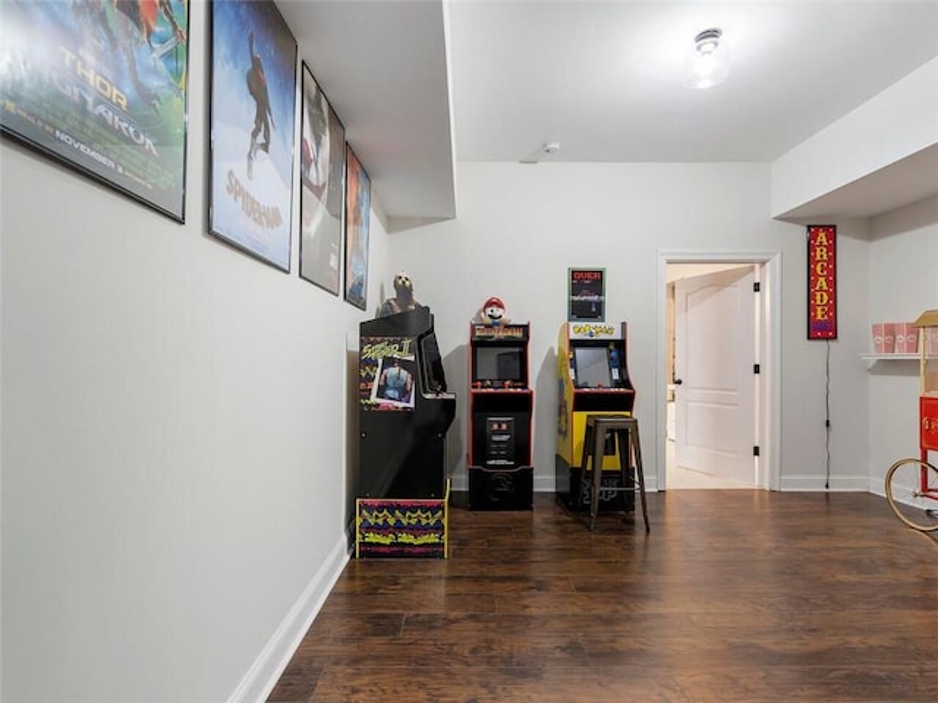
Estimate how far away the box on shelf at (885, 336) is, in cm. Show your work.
Endpoints: (884, 322), (884, 353)
Real size: about 25.3 cm
Size in pixels = 353 - 322 = 31 px
Focal length: about 460 px
Distance from the camera = focal length * real size / size in pixels = 460 * 25.3 / 31 = 375.4 cm
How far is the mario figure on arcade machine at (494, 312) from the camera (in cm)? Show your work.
Endpoints: (475, 319), (509, 319)
Real size: about 28.1 cm
Size in pixels = 509 - 475 = 34 px
Distance from the camera = focal length * real size / size in pixels = 460 * 28.1 / 34 = 380.2 cm
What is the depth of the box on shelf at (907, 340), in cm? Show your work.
Endpoints: (906, 322), (906, 354)
Real size: about 25.3 cm
Size in pixels = 354 - 322 = 32 px
Distance from the camera = focal length * real size / size in pixels = 460 * 25.3 / 32 = 363.7 cm
